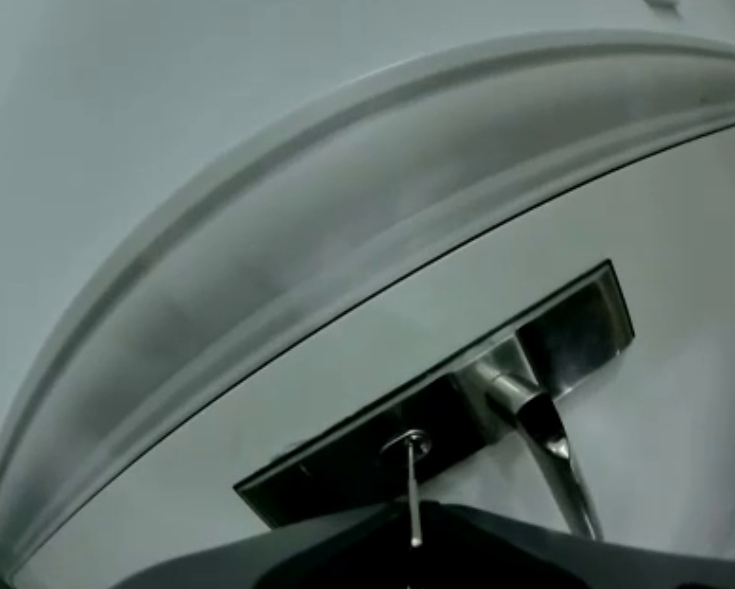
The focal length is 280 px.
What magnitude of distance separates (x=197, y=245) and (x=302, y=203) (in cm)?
6.3

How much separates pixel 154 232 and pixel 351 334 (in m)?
0.13

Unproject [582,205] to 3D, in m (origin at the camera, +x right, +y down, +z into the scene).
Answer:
(0.155, -0.075, 0.181)

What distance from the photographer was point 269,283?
17.1 centimetres

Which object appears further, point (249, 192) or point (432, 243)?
point (432, 243)

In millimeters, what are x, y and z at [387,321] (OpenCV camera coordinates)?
(12, 16, 180)

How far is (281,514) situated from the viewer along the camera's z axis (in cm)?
16.7

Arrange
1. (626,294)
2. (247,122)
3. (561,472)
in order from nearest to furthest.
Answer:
(561,472) → (247,122) → (626,294)

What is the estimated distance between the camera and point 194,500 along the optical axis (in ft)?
0.58

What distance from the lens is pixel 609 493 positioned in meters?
0.17

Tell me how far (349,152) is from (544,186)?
132mm

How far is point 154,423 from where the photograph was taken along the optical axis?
0.18 m

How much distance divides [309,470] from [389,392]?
77 millimetres

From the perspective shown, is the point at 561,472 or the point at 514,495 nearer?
the point at 561,472

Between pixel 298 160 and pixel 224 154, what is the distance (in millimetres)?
43

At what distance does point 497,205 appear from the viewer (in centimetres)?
17.9

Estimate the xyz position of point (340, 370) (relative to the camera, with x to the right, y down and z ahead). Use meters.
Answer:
(-0.018, 0.048, 0.179)

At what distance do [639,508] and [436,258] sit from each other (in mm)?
345

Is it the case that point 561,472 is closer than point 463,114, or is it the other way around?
point 561,472

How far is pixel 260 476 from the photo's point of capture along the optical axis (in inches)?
6.71

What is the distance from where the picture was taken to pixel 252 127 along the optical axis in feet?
0.51

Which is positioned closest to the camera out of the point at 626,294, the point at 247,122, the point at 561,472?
the point at 561,472

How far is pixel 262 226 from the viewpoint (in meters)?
0.16
